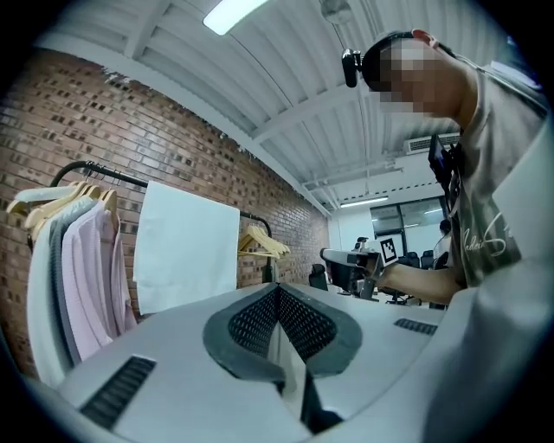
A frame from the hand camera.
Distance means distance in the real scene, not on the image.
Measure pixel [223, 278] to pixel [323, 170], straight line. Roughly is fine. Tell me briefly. Going straight from pixel [223, 278] to pixel [323, 170] covers 2.6 metres.
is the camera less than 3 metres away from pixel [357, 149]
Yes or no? Yes.
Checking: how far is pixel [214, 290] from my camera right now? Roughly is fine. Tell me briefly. The image puts pixel [214, 290] at a depth of 0.5 metres.
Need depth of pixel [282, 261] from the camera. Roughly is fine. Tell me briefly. The camera depth at pixel [282, 261] is 1.7 metres.
